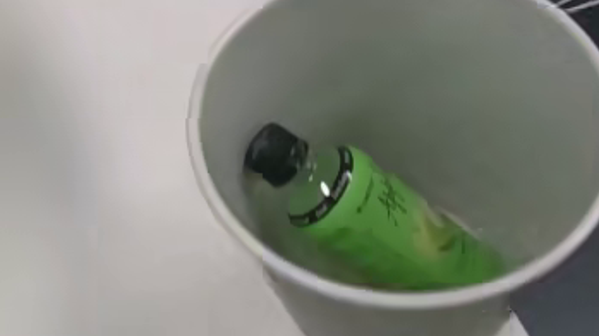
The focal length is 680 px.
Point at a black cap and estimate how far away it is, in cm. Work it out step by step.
Pixel: (275, 153)
Endpoints: (253, 140), (297, 169)
Size in pixels = √((297 - 253)² + (169 - 140)²) = 53 px
Actual size ≈ 3.1 cm
Distance from the camera = focal length · actual size / size in pixels = 680 · 3.1 / 53 = 39.8 cm
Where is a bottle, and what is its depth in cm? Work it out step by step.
Pixel: (347, 206)
Endpoints: (336, 261), (397, 179)
Size in pixels = √((397 - 336)² + (261 - 179)²) = 102 px
Actual size ≈ 6.5 cm
Distance from the camera = focal length · actual size / size in pixels = 680 · 6.5 / 102 = 43.3 cm
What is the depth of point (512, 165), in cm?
44.6
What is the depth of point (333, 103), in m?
0.433
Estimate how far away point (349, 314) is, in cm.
29.7
